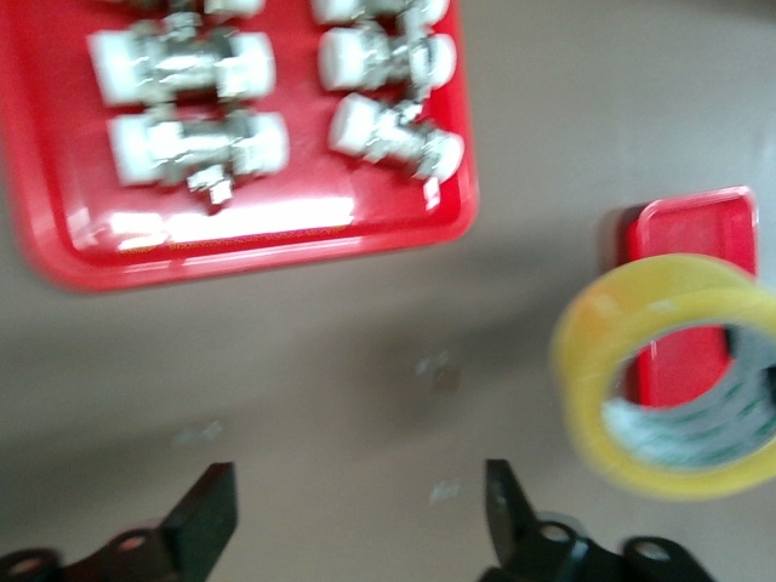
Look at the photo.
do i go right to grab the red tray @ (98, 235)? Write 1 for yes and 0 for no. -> 0
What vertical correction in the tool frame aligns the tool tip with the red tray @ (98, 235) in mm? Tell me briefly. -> About 89 millimetres up.
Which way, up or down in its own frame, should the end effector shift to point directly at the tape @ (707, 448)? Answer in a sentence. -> It's down.
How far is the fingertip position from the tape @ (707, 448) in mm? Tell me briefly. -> 257 millimetres away.
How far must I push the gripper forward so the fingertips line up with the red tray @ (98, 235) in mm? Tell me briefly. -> About 157 millimetres.
